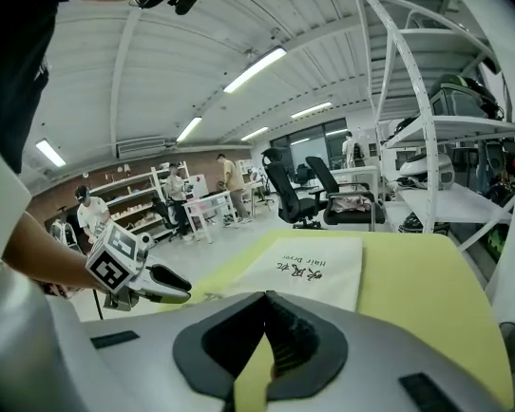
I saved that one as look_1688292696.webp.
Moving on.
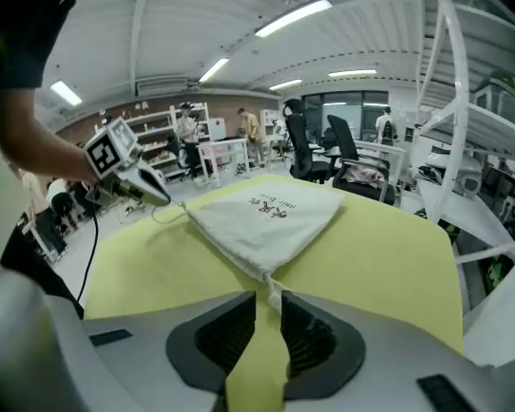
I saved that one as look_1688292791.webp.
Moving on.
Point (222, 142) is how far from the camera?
2.3m.
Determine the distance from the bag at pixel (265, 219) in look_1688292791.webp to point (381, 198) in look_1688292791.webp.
1.0m.
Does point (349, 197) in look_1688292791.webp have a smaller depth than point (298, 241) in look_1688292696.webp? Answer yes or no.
Yes.
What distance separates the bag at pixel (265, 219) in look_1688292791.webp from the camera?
0.3m.
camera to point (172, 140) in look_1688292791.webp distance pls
2.9m.
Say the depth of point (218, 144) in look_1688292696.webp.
5.4m.
